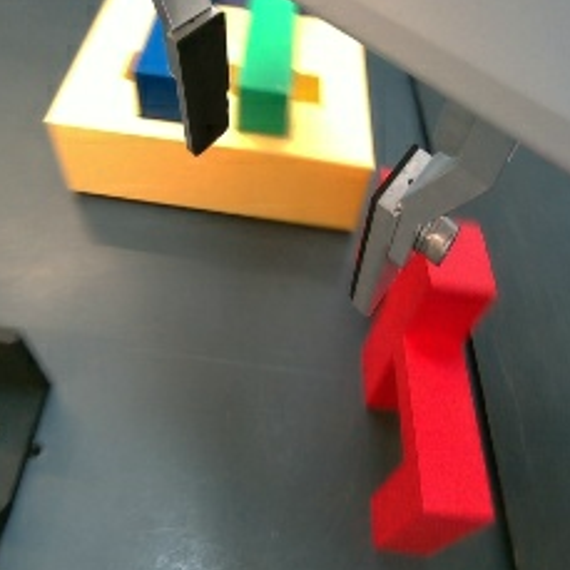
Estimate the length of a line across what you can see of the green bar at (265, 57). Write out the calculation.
Actual size ≈ 3.1 cm
Edge pixels: (244, 55), (289, 61)
Apparent size = √((289 − 244)² + (61 − 55)²) = 45 px
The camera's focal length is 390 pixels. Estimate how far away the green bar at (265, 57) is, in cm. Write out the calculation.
Distance from the camera = focal length × actual size / apparent size = 390 × 3.1 / 45 = 26.9 cm
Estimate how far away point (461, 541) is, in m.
0.22
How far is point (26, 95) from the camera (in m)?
0.36
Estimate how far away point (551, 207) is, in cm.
25.8
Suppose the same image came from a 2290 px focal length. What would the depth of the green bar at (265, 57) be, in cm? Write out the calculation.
Distance from the camera = focal length × actual size / apparent size = 2290 × 3.1 / 45 = 157.8 cm
